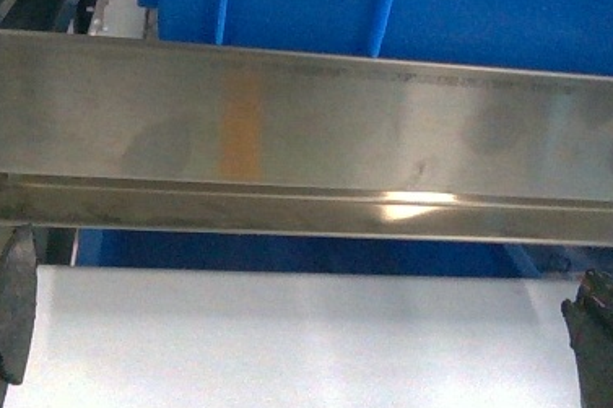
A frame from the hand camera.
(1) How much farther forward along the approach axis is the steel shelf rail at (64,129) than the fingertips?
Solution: 6.9 inches forward.
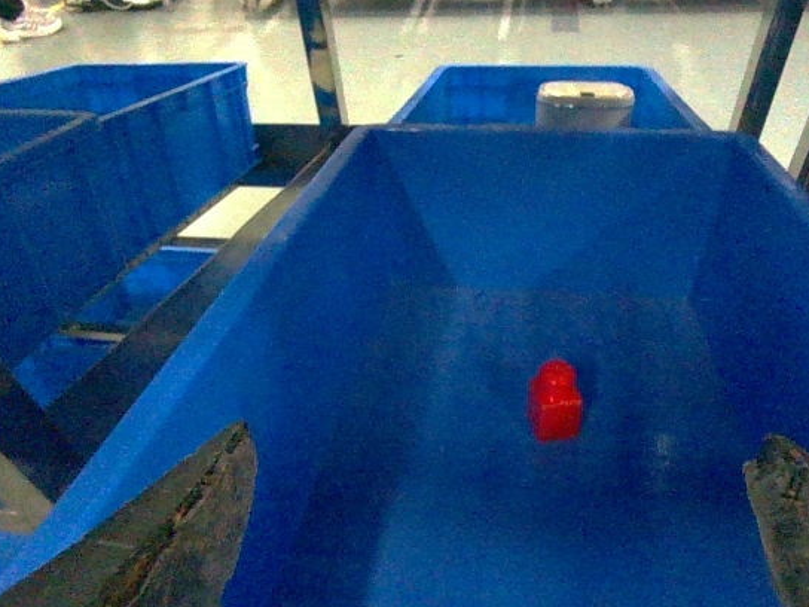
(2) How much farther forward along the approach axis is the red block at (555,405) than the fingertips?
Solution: 10.3 inches forward.
